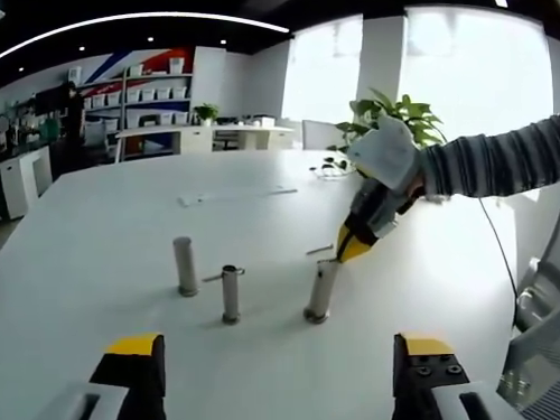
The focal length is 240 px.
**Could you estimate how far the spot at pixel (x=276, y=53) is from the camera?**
427.1 centimetres

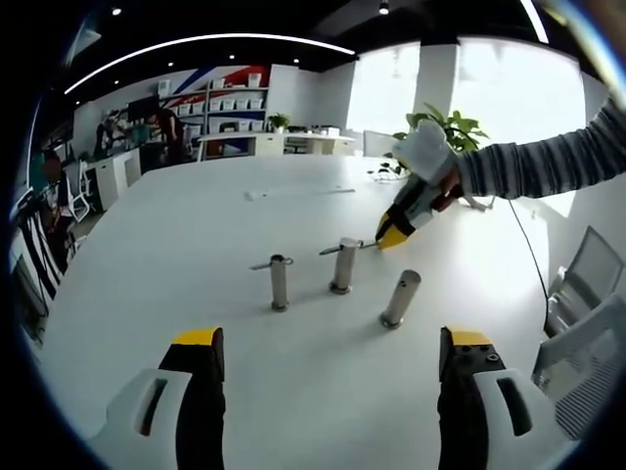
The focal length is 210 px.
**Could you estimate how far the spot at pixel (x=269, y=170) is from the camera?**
68.7 centimetres

